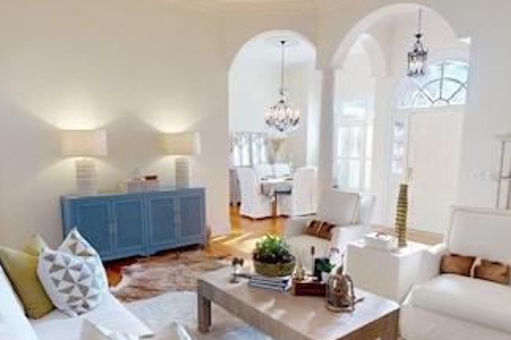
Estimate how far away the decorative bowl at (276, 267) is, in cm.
263.8
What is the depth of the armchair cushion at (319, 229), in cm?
410.2
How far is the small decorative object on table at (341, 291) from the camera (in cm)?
236.5
